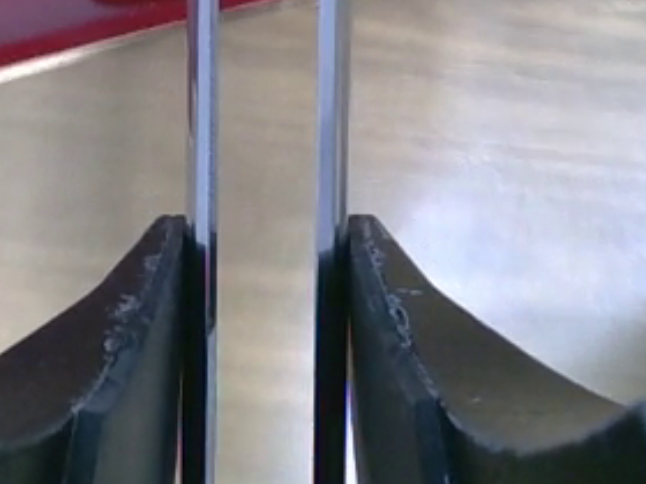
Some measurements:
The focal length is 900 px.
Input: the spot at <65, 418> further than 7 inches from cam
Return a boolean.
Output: false
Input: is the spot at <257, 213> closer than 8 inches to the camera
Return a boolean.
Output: false
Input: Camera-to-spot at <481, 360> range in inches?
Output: 3.6 inches
